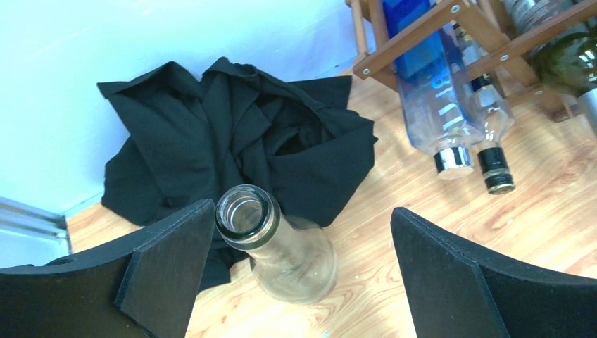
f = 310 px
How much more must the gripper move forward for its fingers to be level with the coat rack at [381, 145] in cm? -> I'd need a view that shows the coat rack, and this one doesn't.
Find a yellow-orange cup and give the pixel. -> I can't answer that: there isn't a yellow-orange cup in the photo.
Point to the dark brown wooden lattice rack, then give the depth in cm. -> [415, 36], 30.2 centimetres
